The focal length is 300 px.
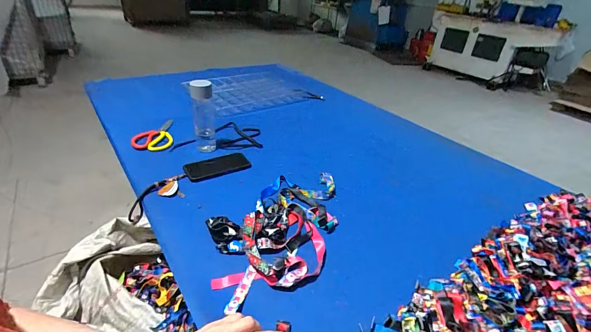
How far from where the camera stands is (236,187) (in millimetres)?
756

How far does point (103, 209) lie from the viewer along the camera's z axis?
174.0 cm

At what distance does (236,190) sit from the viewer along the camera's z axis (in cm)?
74.3

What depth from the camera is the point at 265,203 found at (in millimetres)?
695

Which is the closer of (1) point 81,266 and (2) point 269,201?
(2) point 269,201

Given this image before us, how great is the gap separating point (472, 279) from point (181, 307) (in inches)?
30.93

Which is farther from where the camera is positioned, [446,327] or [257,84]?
[257,84]

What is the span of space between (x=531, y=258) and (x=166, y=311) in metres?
0.93

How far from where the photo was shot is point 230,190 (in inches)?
29.24

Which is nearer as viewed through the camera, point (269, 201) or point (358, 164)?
point (269, 201)

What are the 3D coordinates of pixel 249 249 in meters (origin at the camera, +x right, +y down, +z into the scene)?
(-0.085, 0.152, 0.554)

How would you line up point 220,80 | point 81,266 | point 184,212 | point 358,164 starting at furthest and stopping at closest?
1. point 220,80
2. point 358,164
3. point 81,266
4. point 184,212

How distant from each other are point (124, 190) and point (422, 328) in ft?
6.13

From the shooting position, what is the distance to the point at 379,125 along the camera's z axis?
3.954ft

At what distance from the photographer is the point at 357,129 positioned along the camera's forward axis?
1207 mm

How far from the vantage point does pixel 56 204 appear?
1816 millimetres

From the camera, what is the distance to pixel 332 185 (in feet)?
2.60

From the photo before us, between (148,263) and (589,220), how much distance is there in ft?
4.05

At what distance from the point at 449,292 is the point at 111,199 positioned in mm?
1871

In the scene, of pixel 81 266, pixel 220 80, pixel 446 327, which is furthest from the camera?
pixel 220 80

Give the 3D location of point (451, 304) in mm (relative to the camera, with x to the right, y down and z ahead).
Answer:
(245, 217, 478)

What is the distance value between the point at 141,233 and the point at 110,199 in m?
0.98

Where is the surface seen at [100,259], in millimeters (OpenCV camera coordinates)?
(-595, 285, 928)
